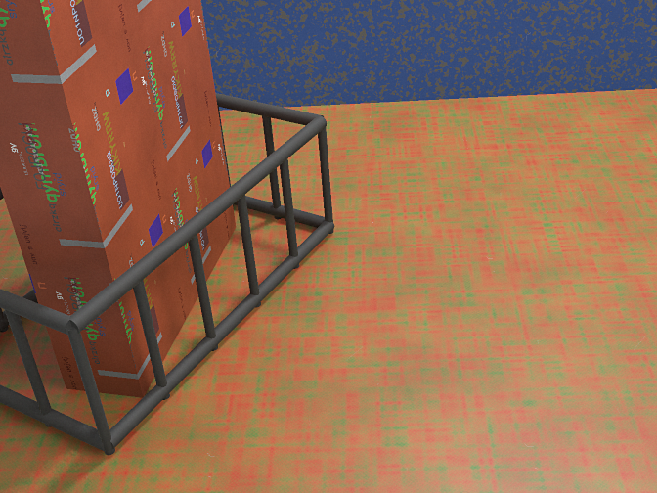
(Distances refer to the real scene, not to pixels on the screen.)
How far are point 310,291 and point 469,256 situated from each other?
126 mm

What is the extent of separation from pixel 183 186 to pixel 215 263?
0.094 metres

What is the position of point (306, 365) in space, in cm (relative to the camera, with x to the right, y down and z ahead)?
(-1.5, 7.9, 59.0)

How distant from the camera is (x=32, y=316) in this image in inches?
19.30

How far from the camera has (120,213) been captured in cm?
52.3

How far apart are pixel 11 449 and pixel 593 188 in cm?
49.3

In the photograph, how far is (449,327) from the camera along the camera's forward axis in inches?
24.08

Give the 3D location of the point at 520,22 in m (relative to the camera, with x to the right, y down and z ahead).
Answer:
(0.233, -0.271, 1.078)

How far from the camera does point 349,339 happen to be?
1.994 feet

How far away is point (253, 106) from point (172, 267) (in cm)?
15.3

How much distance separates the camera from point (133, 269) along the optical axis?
51.5 centimetres

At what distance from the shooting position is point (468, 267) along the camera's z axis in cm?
66.6

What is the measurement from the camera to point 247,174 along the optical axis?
23.43 inches

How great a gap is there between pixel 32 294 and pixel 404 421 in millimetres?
296

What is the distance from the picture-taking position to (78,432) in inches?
21.26

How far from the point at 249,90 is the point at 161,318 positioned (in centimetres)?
59.8

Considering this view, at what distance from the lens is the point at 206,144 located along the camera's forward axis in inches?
25.68

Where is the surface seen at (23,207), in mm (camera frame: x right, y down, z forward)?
(-172, -22, 502)
